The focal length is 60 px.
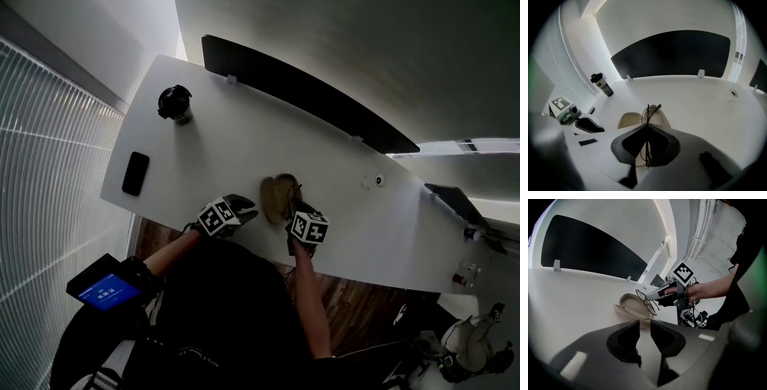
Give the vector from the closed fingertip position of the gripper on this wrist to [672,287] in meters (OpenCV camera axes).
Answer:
(0.071, -0.072, 0.055)

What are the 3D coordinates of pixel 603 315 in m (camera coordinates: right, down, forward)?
(-0.135, 0.068, 0.148)

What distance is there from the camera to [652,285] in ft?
3.470

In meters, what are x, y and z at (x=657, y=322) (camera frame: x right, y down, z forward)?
(0.020, 0.047, 0.087)

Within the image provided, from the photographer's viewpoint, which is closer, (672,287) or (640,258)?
(672,287)

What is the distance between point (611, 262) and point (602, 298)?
257 millimetres

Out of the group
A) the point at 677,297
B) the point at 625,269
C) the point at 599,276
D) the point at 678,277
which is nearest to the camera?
the point at 678,277

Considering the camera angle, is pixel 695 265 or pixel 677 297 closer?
pixel 677 297

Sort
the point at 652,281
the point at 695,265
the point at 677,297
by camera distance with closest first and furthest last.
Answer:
the point at 677,297, the point at 652,281, the point at 695,265

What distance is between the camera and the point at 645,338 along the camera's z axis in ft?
0.552

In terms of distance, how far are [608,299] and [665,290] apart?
22.5 cm

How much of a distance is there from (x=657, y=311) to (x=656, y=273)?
112.5cm

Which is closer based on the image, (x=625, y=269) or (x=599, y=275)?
(x=599, y=275)

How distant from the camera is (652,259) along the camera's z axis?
35.74 inches

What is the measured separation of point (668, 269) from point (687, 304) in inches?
64.00

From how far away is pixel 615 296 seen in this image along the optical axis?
0.846 feet

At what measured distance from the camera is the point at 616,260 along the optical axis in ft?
1.057

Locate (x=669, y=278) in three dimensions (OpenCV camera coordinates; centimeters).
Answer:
(8.6, -5.8, 20.0)

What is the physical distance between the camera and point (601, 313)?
0.147m

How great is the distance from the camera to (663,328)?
66 millimetres

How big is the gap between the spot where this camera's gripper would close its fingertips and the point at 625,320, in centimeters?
11.5

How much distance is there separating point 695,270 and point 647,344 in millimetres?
3698

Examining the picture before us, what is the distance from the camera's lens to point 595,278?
0.847ft

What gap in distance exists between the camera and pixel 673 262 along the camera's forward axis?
143.5 centimetres

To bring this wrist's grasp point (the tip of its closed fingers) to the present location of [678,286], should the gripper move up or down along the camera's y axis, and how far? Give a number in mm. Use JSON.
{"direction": "up", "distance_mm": 76}

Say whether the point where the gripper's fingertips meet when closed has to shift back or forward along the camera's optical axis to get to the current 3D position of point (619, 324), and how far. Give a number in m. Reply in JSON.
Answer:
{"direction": "back", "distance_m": 0.041}

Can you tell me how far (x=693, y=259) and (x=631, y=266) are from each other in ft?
11.173
